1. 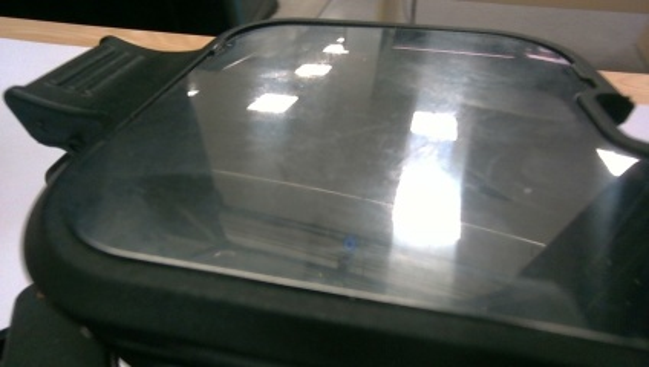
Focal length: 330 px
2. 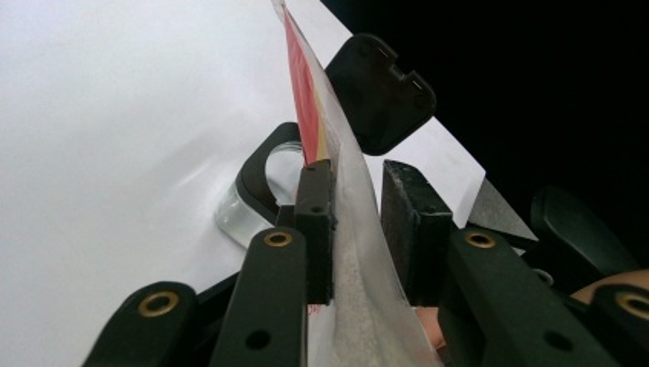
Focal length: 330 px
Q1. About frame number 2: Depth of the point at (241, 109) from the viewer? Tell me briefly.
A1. The point at (241, 109) is at a depth of 327 millimetres.

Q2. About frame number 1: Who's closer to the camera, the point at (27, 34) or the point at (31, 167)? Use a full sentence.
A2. Of the point at (27, 34) and the point at (31, 167), the lower depth value goes to the point at (31, 167).

